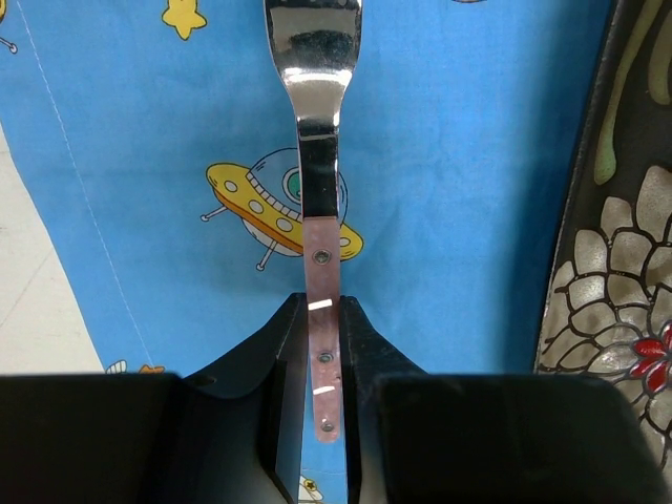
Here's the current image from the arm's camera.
Question: Could you work out the distance between the surface at (191,63) and the surface at (27,334)? Measure in mm. Roughly is fine.
Answer: 158

Question: Could you work out the distance between the surface at (642,169) and the surface at (154,280)? Measure in mm. Roughly is fine.
Answer: 172

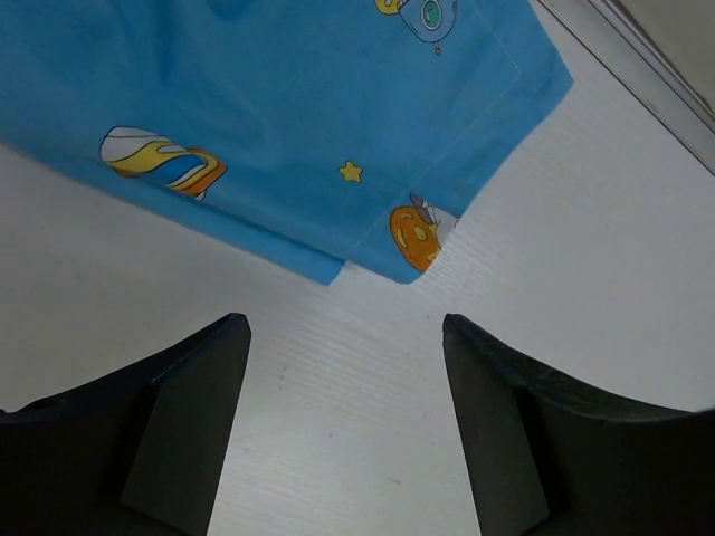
Question: Could you work out the distance between the surface at (383,141) and the surface at (560,322)? Measure in mm. Roughly is fine.
Answer: 160

Question: Could you work out the distance between the surface at (642,322) and the surface at (563,83)? Measure in mm. Roughly is fine.
Answer: 172

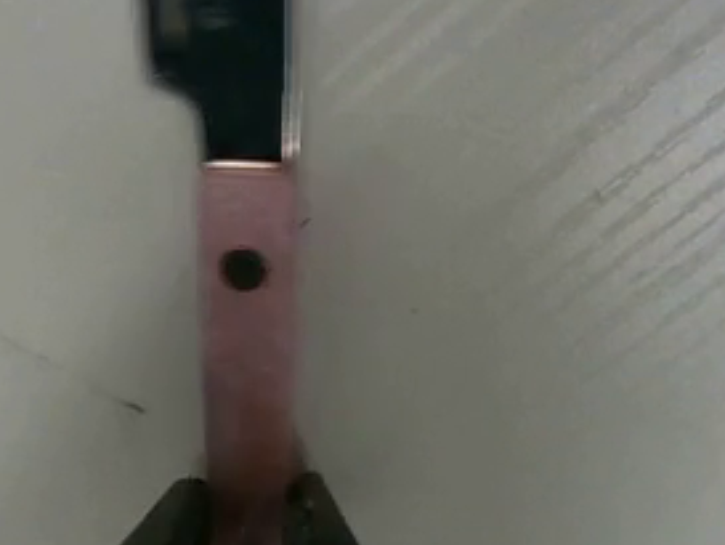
Question: Could you work out the distance between the surface at (195,455) and the surface at (617,437)? Measure in mm. Roughly is fine.
Answer: 60

Question: Could you work out the distance between the surface at (659,378) and the surface at (699,312)? Measure in mm. Roughly is fine.
Answer: 11

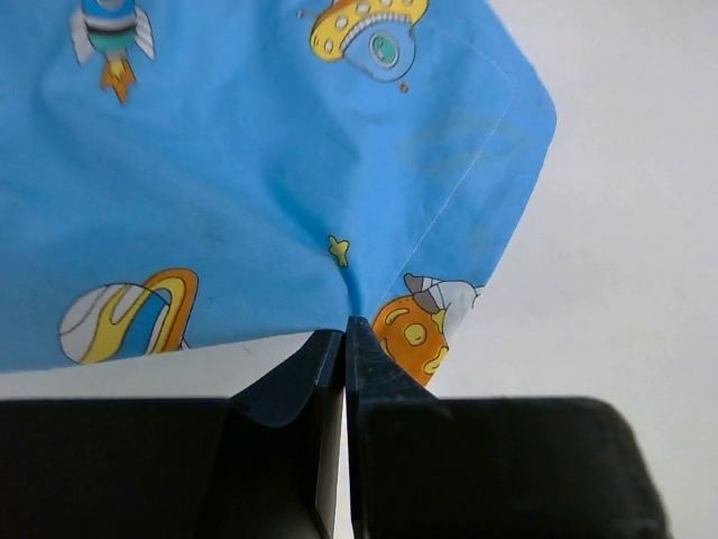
Question: Could you work out the distance between the surface at (125,233) and the surface at (149,354)? Measure in mm. Roughly is fine.
Answer: 53

Question: Could you work out the distance between the surface at (103,198) and the surface at (373,128)? Measure in mm. Roughly is fine.
Answer: 112

